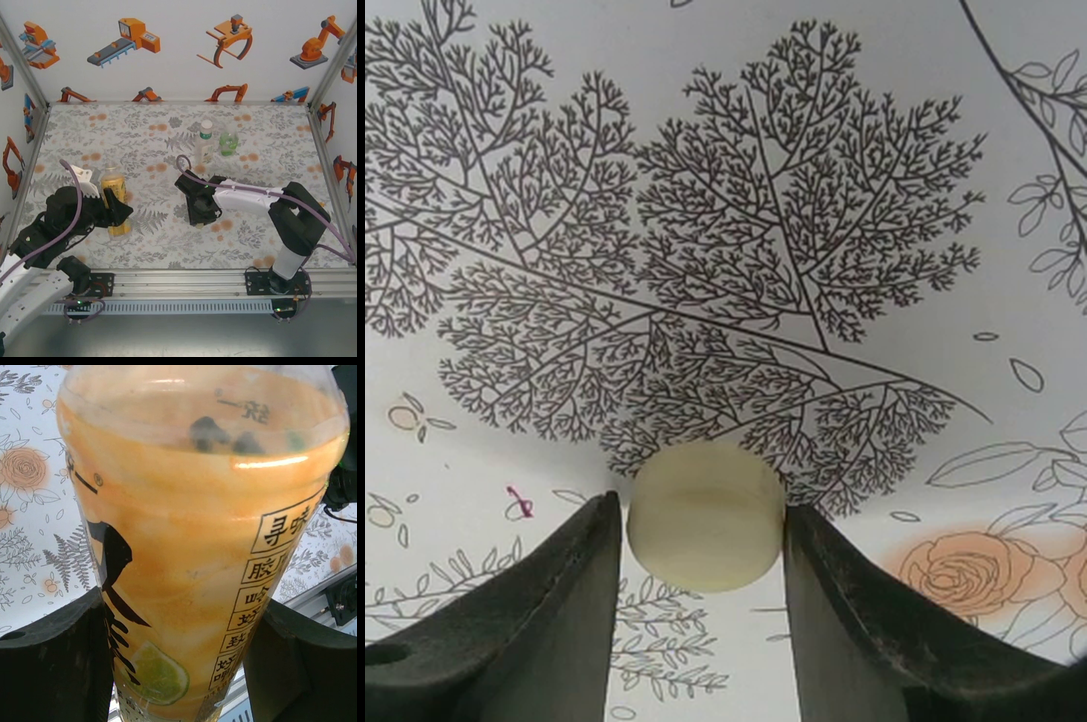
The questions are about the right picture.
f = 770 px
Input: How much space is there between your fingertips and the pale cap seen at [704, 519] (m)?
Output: 0.014 metres
